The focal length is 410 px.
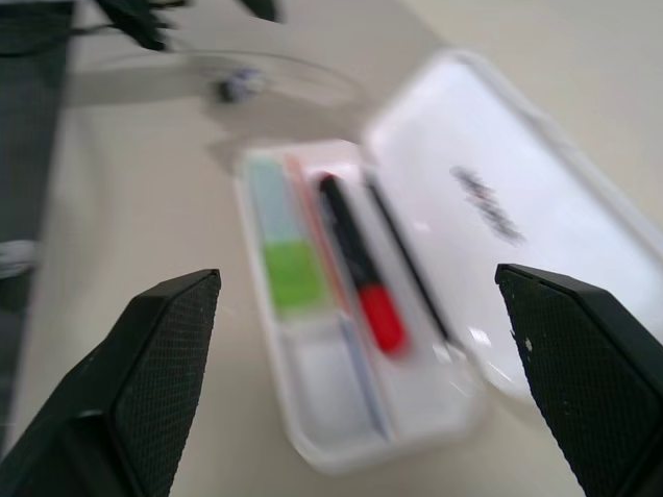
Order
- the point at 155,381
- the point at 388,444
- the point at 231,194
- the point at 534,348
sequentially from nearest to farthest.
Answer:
the point at 155,381 < the point at 534,348 < the point at 388,444 < the point at 231,194

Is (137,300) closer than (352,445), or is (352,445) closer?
(137,300)

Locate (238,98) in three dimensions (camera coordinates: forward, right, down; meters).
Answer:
(0.332, -0.076, -0.122)

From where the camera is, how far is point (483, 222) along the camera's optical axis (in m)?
0.22

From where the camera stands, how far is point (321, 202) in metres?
0.27

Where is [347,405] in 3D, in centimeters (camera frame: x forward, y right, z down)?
(19.8, 0.8, 7.6)

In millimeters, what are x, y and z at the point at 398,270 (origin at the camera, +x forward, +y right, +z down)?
(243, 39, 13)

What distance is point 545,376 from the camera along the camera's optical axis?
0.08 meters

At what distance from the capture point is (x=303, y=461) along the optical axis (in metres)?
0.18

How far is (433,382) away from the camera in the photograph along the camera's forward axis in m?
0.20

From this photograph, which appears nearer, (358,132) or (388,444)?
(388,444)

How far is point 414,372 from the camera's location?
206mm

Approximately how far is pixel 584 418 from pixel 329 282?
174 mm

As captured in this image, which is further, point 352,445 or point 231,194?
point 231,194

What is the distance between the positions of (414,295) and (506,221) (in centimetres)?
6.3

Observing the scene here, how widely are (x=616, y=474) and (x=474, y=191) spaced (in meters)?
0.18

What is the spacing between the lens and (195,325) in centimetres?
8.4

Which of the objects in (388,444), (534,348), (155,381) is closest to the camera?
(155,381)

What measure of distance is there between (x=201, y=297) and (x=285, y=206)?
189 mm

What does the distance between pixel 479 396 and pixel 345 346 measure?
0.07 metres

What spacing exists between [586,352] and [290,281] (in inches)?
7.17

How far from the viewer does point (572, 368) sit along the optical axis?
0.240 feet

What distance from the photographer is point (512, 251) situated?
203 mm
